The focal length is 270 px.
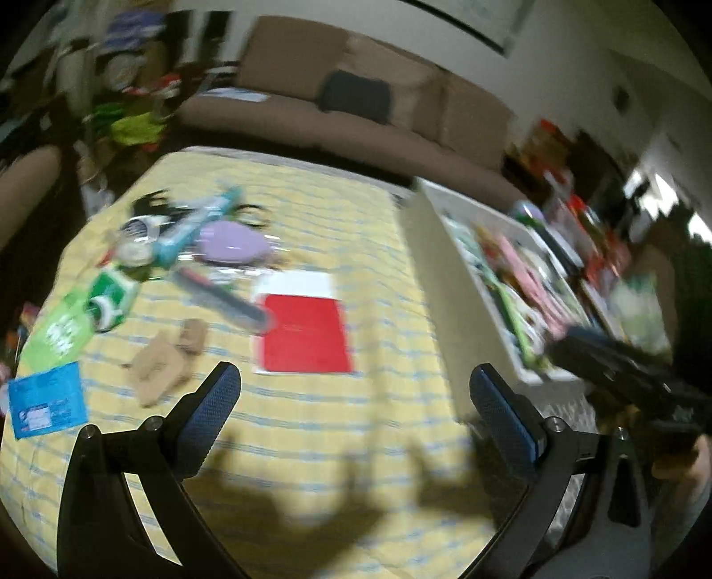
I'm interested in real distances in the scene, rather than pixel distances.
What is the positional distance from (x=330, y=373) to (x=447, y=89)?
1.711m

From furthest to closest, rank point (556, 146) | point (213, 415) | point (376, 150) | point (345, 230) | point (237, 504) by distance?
point (556, 146)
point (376, 150)
point (345, 230)
point (237, 504)
point (213, 415)

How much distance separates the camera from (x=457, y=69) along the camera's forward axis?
133.3 centimetres

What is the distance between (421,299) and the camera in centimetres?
39.1

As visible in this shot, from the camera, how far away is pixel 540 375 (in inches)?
8.36

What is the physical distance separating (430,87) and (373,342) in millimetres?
1629

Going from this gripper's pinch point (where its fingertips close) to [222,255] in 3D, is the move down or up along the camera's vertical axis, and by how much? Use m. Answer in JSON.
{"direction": "up", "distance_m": 0.071}

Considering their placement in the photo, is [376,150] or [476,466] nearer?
[476,466]

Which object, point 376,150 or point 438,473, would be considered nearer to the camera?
point 438,473

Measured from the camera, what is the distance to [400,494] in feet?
0.640

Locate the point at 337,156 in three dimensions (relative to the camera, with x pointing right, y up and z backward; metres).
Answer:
(-0.068, 0.521, -1.007)

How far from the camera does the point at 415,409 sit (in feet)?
0.871

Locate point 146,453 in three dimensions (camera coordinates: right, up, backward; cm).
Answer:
(-5.8, -4.7, -4.9)

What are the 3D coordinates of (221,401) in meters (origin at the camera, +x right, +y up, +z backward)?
(-0.051, -0.044, -0.090)

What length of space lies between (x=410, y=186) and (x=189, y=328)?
3.602ft

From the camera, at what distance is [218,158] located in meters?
0.487

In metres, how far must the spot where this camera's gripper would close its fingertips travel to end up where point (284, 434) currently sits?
0.136

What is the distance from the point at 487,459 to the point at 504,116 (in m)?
1.940

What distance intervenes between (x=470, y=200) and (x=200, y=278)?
495 mm

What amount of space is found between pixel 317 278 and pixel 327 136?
2.778 feet

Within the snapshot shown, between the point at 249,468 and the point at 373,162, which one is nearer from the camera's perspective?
the point at 249,468

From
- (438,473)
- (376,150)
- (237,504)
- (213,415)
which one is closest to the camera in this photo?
(213,415)

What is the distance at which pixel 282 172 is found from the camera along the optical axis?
0.513 metres

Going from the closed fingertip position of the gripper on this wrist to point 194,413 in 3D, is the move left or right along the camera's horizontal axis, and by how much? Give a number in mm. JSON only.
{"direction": "left", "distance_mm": 51}

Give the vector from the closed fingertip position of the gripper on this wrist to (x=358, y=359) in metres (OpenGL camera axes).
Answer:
(0.004, -0.043, -0.157)

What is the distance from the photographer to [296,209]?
435mm

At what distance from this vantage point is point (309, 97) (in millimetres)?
1219
